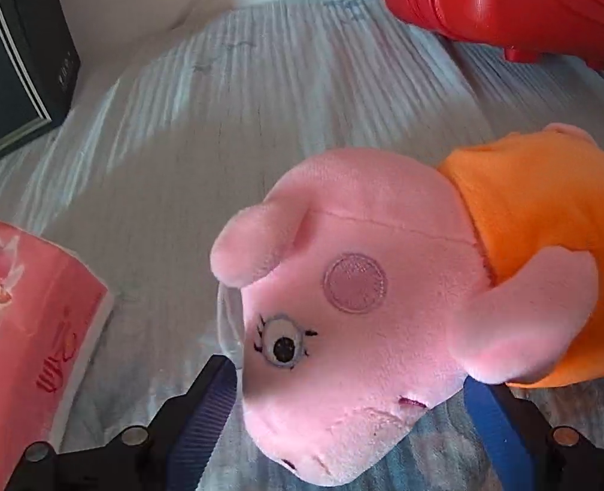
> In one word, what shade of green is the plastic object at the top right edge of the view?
Red
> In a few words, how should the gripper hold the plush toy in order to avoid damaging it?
Gently, around its body.
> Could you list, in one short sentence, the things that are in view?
A plush pig, a pink packet, a dark box and a red plastic object are on a pale cloth, with gripper jaws in front.
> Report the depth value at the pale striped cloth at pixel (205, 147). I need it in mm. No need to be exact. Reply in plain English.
Its depth is about 214 millimeters.
